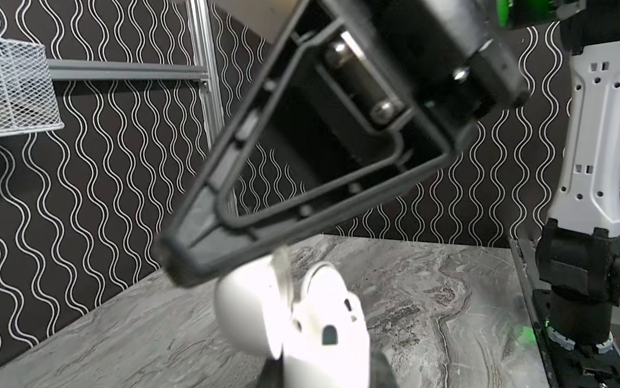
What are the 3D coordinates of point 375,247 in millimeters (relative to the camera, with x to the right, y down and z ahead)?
(146, 109, 741)

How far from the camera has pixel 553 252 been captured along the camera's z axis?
0.365 m

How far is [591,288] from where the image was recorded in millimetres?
341

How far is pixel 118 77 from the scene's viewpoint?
0.683 meters

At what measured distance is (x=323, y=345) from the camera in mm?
78

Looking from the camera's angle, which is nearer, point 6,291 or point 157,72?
point 6,291

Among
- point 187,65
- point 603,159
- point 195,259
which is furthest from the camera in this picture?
point 187,65

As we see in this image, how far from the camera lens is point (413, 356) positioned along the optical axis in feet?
1.426

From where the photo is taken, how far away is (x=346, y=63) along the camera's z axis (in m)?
0.101

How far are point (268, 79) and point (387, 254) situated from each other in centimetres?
65.3

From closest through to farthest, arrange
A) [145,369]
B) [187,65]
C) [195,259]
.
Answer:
[195,259], [145,369], [187,65]

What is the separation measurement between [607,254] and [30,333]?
82.0 centimetres

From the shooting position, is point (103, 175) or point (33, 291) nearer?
point (33, 291)

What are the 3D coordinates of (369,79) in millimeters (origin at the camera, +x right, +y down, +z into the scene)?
(18, -33, 101)

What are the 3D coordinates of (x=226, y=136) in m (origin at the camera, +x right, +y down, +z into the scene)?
(-0.022, -0.015, 0.091)

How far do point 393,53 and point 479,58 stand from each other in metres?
0.026

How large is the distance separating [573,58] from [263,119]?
421 mm

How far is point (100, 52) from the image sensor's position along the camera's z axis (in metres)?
0.680

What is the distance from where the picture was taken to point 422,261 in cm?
65.9

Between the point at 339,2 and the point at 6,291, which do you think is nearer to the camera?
the point at 339,2

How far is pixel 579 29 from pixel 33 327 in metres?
0.869

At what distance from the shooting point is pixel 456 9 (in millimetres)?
94

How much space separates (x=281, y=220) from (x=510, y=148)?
0.695 metres
